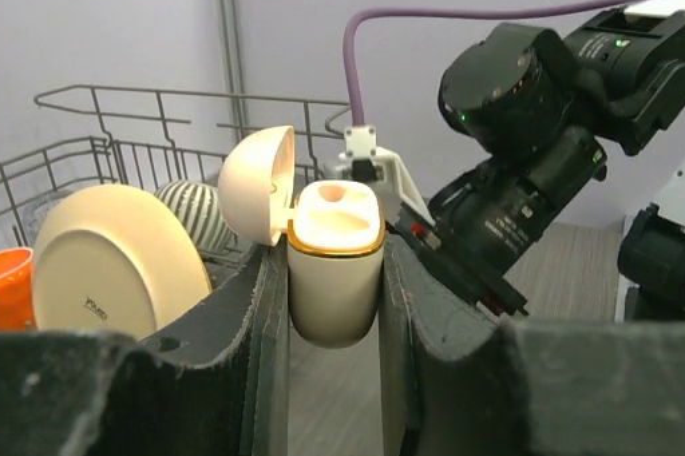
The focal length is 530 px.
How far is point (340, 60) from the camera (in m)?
0.93
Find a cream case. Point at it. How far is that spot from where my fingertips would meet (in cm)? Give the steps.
Where the fingertips would meet: at (335, 243), depth ≈ 14.9 cm
Cream case: at (333, 226), depth ≈ 12.1 cm
Forward = object depth - fingertip depth = 12.1 - 14.9 = -2.8 cm
Right of the fingertips ≈ 0.0 cm
Down from the fingertips ≈ -0.7 cm
Straight-line distance = sqrt(forward^2 + right^2 + down^2) = sqrt((-2.8)^2 + 0.0^2 + (-0.7)^2) = 2.9 cm
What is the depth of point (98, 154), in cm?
75.1
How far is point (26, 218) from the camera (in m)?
0.70
